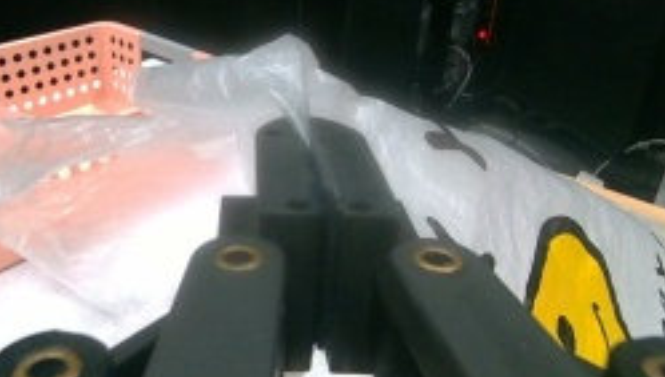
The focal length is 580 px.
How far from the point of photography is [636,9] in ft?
5.41

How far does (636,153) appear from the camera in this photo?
1.74 metres

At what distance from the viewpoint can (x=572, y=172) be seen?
177.7 centimetres

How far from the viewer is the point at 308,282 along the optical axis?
0.281 ft

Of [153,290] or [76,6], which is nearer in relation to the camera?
[153,290]

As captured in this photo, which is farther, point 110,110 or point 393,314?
point 110,110

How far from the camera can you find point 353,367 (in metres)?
0.09

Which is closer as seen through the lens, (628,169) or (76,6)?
(76,6)

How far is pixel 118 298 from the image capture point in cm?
33.0

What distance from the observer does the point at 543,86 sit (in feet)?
6.43

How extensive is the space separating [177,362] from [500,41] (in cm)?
215.5

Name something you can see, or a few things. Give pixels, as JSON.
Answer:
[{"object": "clear plastic bag", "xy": [134, 151]}]

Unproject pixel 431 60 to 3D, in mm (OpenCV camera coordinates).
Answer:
(322, -429, 1965)

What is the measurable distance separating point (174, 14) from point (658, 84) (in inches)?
53.06

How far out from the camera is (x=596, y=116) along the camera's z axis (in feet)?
5.97

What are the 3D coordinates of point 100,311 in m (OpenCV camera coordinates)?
(-0.136, 0.072, 0.329)

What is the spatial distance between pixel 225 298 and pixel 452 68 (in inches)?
80.17

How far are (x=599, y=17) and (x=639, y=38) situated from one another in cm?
13.6
